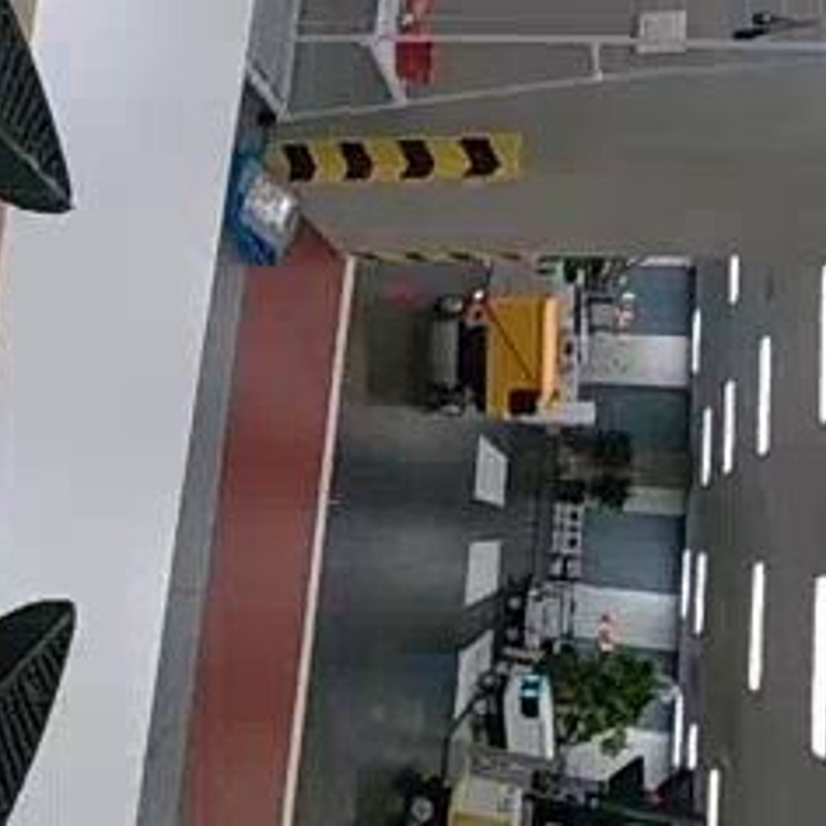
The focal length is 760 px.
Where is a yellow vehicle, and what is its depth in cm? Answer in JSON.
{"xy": [495, 334], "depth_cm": 465.0}
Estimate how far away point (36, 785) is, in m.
0.404
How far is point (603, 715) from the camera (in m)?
8.210
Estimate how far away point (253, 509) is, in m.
2.571
